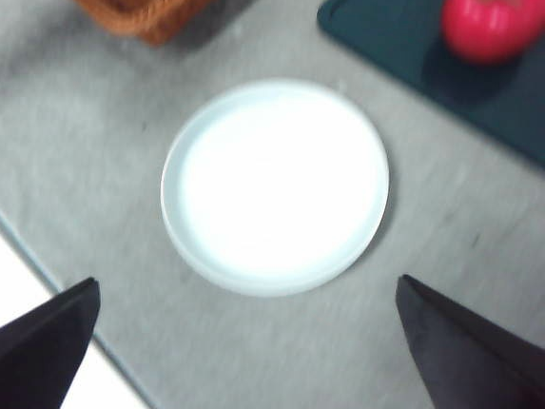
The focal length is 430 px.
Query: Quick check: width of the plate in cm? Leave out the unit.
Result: 18.5
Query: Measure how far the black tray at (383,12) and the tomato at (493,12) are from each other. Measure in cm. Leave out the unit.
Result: 10.8
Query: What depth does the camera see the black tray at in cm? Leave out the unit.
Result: 40.5
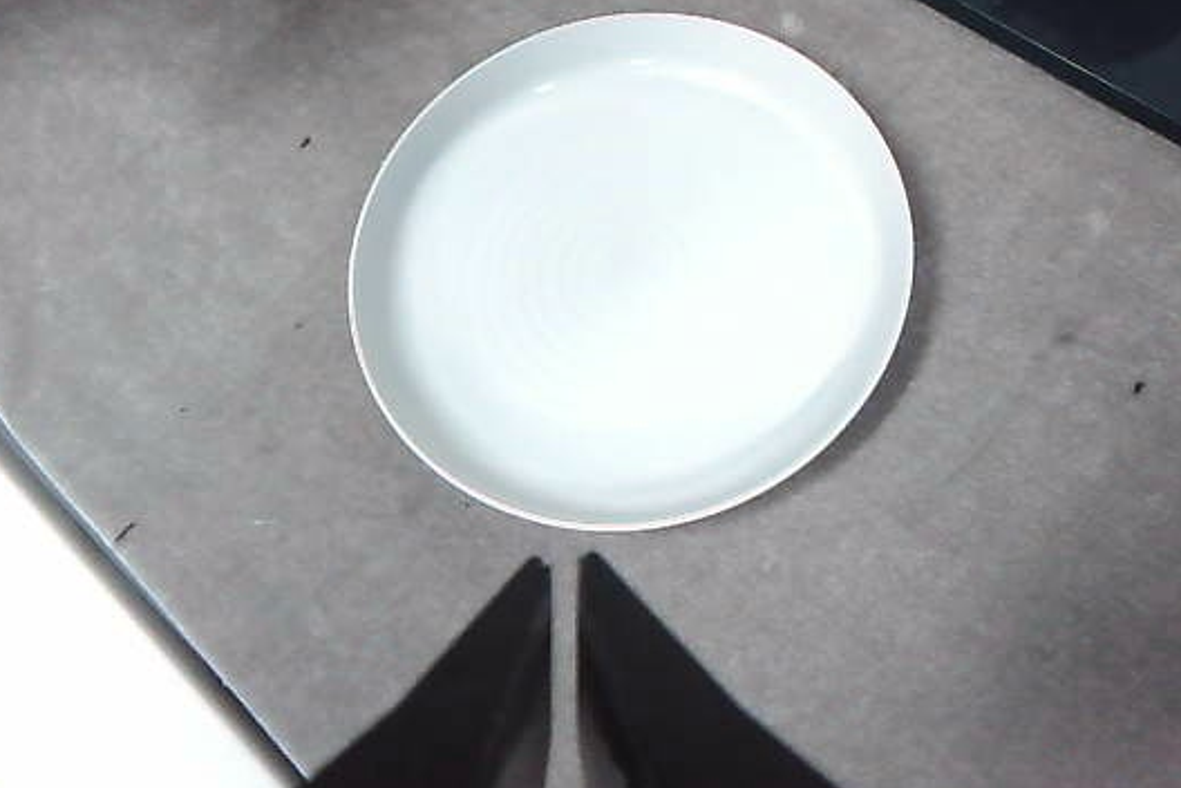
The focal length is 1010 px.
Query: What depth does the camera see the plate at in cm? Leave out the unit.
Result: 34.5
